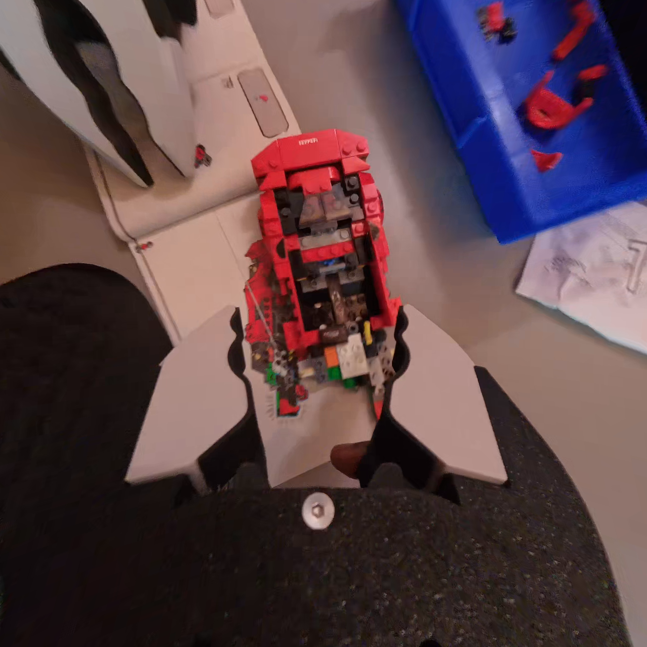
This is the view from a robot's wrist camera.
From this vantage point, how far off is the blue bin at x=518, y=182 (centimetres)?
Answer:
It's 13.5 cm away.
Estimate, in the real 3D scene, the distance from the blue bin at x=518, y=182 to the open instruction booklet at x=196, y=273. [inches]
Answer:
Close to 7.3 in.
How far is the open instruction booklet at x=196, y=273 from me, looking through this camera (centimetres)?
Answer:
Maybe 17.4 cm.
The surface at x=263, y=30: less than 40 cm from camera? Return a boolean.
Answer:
true
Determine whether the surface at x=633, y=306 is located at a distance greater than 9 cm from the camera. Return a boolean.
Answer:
true
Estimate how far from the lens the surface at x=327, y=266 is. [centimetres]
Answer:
Somewhere near 16.4 cm.
